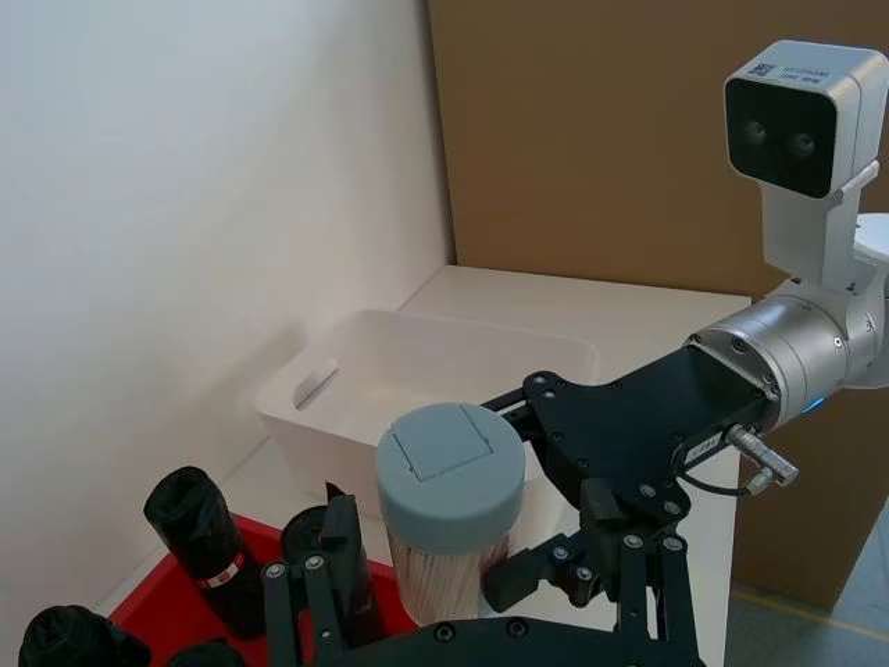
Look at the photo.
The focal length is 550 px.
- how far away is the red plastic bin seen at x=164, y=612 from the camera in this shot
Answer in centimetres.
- The camera is 41.8 centimetres from the red plastic bin seen at x=164, y=612.
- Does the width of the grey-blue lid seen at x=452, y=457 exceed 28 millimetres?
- yes
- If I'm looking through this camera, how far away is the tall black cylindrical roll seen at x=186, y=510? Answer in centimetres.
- That's 34.9 centimetres.
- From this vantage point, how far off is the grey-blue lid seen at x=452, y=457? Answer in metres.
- It's roughly 0.176 metres from the lens.
